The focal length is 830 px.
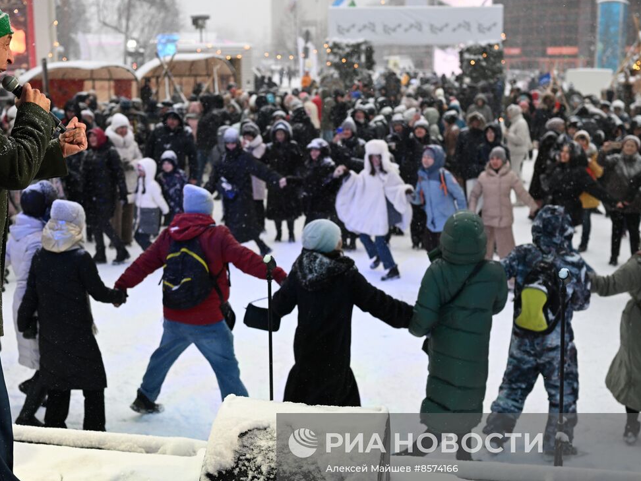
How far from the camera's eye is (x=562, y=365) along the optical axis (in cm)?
426

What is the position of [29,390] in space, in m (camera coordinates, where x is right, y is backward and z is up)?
(-1.99, -5.54, -1.02)

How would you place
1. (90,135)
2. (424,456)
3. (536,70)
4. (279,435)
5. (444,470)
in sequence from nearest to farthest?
(279,435) → (444,470) → (424,456) → (90,135) → (536,70)

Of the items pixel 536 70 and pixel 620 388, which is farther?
pixel 536 70

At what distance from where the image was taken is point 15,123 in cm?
234

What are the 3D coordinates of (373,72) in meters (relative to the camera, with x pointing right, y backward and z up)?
(2.16, -34.01, 6.84)

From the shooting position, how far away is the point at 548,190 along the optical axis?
31.2ft

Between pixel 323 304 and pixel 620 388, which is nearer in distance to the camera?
pixel 323 304

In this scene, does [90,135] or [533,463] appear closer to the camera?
[533,463]

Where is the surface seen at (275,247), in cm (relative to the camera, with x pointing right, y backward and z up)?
(-59, -1083, -9)

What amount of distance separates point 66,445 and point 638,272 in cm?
335

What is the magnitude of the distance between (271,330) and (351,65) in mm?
26445

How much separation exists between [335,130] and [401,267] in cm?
786

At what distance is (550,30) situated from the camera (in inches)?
2901

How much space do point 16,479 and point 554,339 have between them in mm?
3263

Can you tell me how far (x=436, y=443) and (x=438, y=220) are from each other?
16.4 feet

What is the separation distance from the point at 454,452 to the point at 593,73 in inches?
1107

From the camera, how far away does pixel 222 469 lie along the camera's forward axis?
2.67 metres

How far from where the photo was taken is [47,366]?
4851mm

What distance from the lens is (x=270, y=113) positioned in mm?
14270

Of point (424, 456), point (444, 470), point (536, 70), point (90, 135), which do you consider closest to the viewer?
point (444, 470)

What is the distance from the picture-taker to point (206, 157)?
1405cm

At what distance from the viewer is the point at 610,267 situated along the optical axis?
982 centimetres
